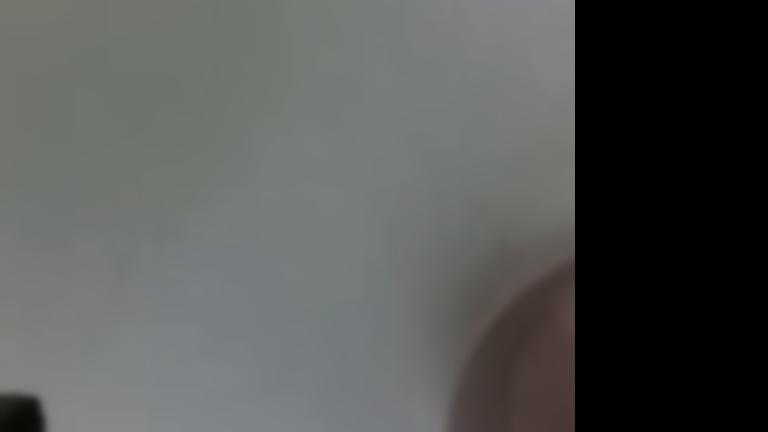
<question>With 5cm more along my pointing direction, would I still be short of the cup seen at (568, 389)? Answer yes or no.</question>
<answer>No</answer>
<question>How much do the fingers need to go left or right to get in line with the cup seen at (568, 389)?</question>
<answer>Close to 3.4cm right.</answer>
